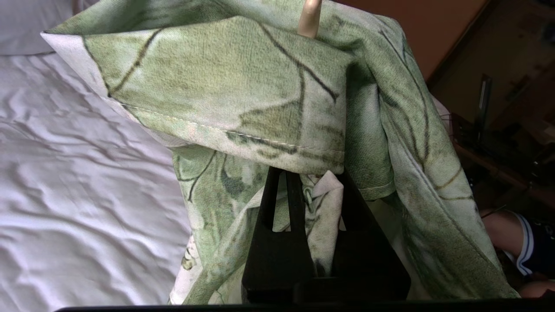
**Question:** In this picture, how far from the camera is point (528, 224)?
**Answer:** about 104.4 cm

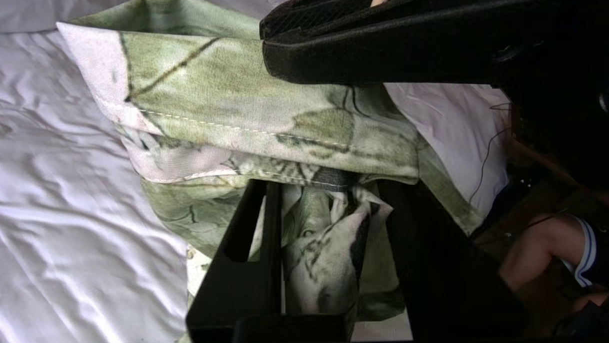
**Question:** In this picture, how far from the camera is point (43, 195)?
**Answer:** about 41.8 cm

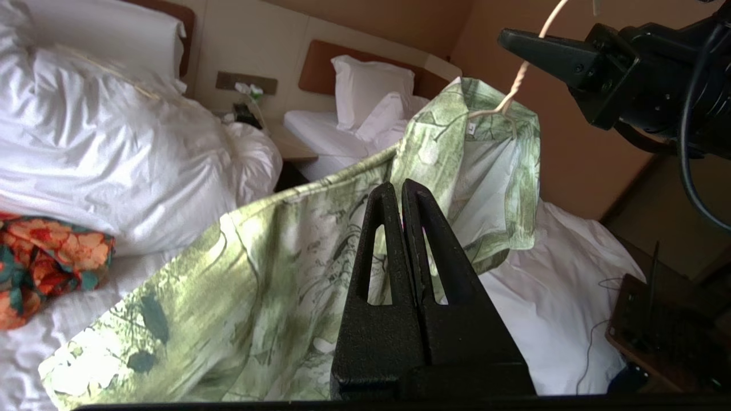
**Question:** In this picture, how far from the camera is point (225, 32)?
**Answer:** about 174.7 cm

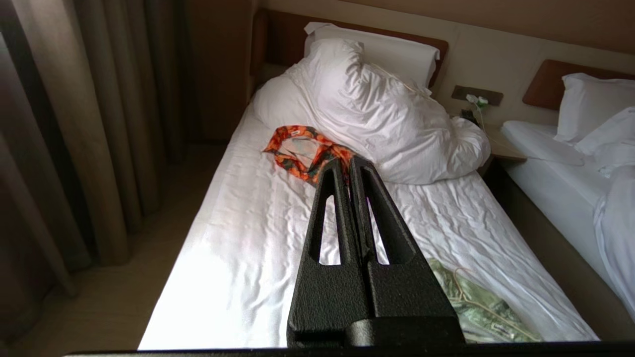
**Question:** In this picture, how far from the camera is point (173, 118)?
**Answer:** about 188.0 cm

